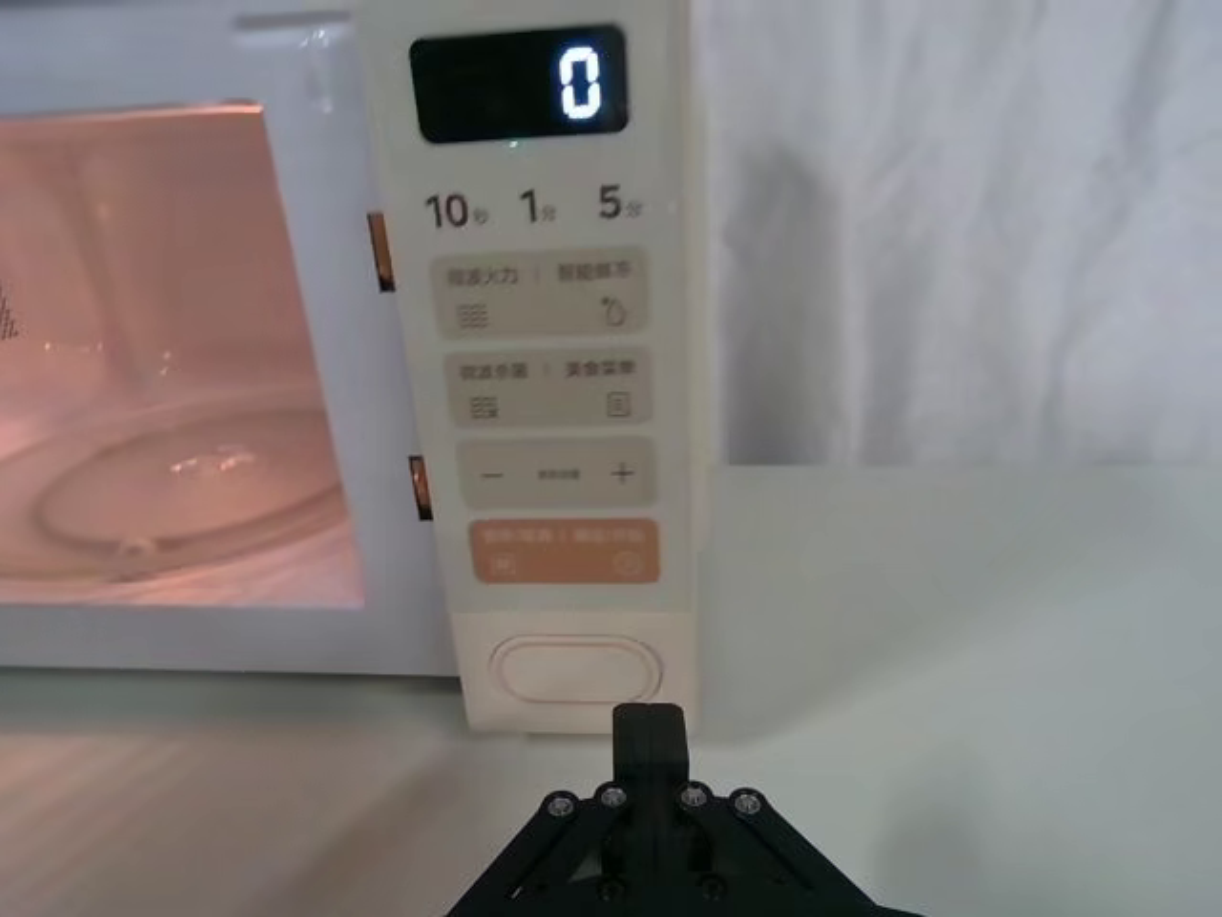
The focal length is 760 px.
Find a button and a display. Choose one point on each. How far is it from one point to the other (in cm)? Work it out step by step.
Button: at (541, 669), depth ≈ 25.4 cm
Display: at (558, 81), depth ≈ 18.0 cm
Difference in the image plane ≈ 16.2 cm
Depth difference = 25.4 - 18.0 = 7.4 cm
Total distance = sqrt(difference in the image plane^2 + depth difference^2) = sqrt(16.2^2 + 7.4^2) = 17.8 cm
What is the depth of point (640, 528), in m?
0.229
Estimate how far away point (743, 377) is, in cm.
55.5
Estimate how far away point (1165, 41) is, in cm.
44.3
